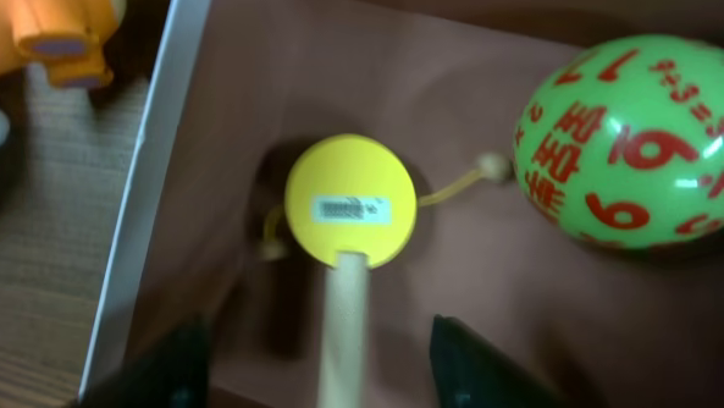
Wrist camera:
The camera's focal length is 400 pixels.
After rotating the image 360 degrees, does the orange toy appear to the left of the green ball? Yes
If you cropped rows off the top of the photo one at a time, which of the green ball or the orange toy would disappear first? The orange toy
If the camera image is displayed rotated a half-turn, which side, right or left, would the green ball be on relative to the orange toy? Left
